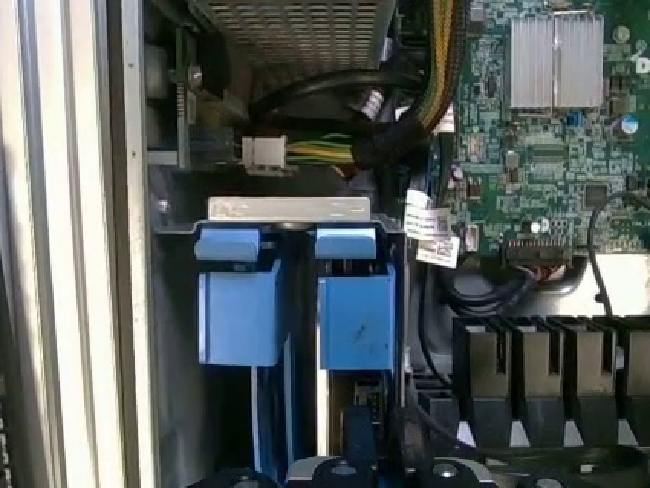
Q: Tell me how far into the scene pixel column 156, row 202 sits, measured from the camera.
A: Approx. 15.9 cm.
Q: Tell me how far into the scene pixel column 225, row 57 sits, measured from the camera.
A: Approx. 19.2 cm.
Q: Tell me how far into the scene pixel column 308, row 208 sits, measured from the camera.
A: Approx. 16.5 cm.
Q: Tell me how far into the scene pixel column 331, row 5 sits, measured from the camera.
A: Approx. 15.9 cm.
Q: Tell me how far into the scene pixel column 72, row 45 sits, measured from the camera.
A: Approx. 32.4 cm.
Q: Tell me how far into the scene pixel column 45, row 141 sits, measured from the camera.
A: Approx. 32.9 cm.
